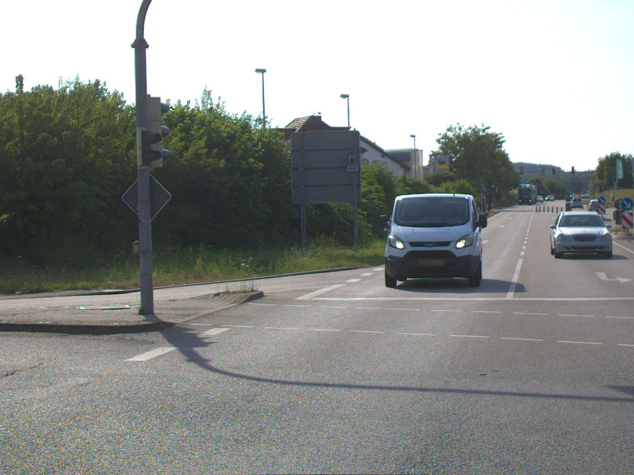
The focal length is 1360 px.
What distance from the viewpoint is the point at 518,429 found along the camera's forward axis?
9.68 m

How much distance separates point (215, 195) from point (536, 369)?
3240 cm

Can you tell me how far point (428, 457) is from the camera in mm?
8477

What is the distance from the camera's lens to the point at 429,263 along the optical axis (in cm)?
2754

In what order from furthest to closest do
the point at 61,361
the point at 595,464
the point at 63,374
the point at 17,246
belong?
1. the point at 17,246
2. the point at 61,361
3. the point at 63,374
4. the point at 595,464

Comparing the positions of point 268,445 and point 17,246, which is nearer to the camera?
point 268,445

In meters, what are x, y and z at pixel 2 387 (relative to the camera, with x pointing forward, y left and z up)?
(12.35, 2.86, -1.35)

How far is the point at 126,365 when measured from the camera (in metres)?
14.0

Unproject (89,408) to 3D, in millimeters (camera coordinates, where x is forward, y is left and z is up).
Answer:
(10855, 1815, -1356)

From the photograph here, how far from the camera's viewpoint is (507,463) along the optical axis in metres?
8.35

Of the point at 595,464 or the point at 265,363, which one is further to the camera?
the point at 265,363

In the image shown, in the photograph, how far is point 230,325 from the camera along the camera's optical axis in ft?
61.6

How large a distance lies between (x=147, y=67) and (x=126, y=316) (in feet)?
12.7

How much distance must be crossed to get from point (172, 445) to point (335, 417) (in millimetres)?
1657

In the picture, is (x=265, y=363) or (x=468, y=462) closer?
(x=468, y=462)

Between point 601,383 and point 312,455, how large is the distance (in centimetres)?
445

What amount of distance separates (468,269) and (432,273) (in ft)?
2.35

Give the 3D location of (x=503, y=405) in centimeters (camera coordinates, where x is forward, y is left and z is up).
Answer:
(1089, -150, -134)

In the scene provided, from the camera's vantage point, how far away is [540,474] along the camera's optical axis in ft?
26.3

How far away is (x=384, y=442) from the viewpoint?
29.9ft

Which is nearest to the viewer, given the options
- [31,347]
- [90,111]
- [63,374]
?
[63,374]

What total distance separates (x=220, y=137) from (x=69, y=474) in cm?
3733

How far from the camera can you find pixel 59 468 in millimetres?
8321
